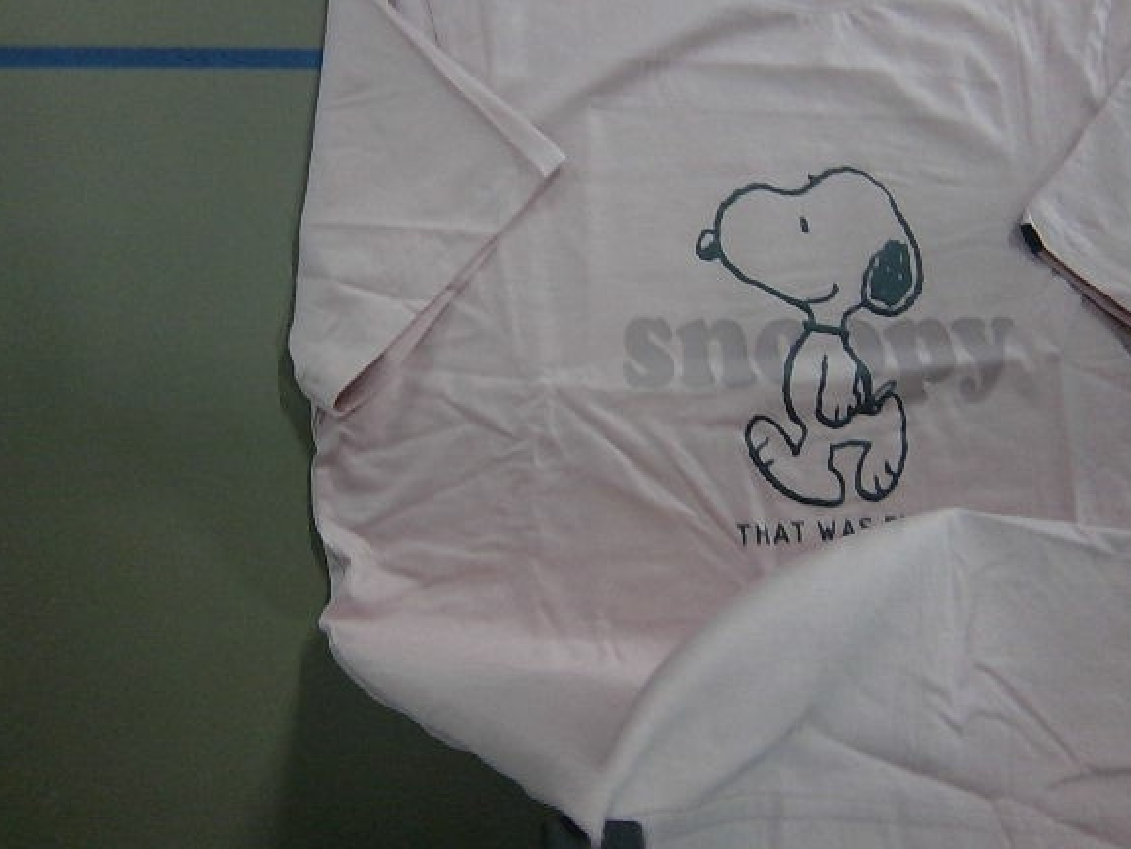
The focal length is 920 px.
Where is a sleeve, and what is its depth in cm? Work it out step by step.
Location: (424, 164)
Opposite edges: (311, 153), (546, 180)
Apparent size = √((546 - 311)² + (180 - 153)²) = 237 px
Actual size ≈ 11.3 cm
Distance = focal length · actual size / apparent size = 920 · 11.3 / 237 = 43.9 cm
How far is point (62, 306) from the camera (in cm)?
40.7
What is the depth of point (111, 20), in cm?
42.9
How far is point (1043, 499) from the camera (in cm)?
46.8
